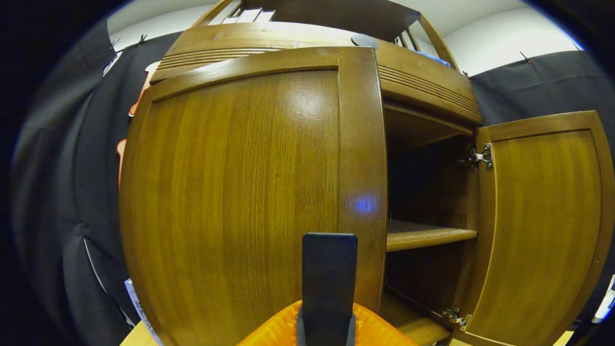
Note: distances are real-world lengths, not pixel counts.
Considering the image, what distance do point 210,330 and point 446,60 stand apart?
67.9cm

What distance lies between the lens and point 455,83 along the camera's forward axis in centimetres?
29.7

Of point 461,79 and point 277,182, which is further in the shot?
point 461,79

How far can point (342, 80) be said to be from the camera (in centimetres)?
15.5

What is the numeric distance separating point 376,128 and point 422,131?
0.273 meters

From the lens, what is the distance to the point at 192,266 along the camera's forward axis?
164 millimetres

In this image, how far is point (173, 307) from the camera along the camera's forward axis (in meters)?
0.157

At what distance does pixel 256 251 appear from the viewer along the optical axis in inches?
6.17

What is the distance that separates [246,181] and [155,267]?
154 millimetres

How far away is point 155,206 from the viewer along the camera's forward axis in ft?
0.562

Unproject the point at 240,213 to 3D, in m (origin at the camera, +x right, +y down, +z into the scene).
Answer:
(-0.055, 0.036, 0.167)

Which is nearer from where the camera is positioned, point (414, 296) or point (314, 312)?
point (314, 312)

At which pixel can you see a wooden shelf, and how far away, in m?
(426, 235), 0.275 m

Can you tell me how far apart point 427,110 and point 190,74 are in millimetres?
324

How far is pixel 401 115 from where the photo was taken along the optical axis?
0.961 ft

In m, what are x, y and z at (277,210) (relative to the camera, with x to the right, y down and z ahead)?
(-0.023, 0.031, 0.158)

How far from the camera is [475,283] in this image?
241 mm

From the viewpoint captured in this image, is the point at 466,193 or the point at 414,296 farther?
the point at 414,296
